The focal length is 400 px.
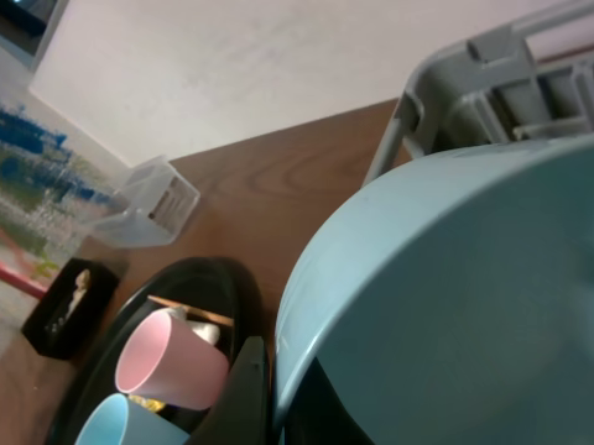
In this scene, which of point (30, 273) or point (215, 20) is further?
point (30, 273)

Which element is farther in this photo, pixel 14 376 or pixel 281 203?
pixel 14 376

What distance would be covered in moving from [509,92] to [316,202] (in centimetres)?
23.0

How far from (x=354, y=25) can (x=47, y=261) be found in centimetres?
100.1

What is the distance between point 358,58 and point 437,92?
0.602 feet

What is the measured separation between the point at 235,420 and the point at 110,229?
74.3 cm

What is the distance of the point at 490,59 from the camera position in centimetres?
28.5

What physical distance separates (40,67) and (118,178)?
13.75 inches

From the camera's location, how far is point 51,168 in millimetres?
1030

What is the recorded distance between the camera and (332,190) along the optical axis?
0.46 meters

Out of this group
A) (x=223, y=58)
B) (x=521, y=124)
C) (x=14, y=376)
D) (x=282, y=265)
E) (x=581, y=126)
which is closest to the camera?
(x=581, y=126)

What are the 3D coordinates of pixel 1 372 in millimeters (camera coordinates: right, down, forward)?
(-686, 350, 892)

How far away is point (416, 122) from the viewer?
0.30 metres

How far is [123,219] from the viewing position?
0.65 metres

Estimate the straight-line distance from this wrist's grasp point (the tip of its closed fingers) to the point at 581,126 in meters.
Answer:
0.30

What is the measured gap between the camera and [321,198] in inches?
18.48

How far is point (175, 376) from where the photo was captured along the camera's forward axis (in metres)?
0.33

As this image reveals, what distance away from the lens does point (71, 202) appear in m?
1.06

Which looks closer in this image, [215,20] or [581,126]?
[581,126]

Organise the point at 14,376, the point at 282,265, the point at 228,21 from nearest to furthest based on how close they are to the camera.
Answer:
the point at 282,265
the point at 228,21
the point at 14,376

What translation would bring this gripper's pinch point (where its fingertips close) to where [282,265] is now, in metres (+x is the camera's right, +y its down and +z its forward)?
(-0.011, 0.013, 0.349)

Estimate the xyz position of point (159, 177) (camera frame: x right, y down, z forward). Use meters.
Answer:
(-0.227, -0.074, 0.648)

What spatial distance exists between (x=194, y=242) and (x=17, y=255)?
67.6 centimetres

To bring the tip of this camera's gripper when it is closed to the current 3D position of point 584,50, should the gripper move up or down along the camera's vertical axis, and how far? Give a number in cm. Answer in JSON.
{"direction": "up", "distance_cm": 14.3}

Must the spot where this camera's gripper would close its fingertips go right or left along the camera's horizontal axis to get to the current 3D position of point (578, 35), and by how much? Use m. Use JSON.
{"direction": "right", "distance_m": 0.183}

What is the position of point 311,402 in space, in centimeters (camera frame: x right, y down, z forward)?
(0.2, 3.0, 6.7)

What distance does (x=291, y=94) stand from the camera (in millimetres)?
573
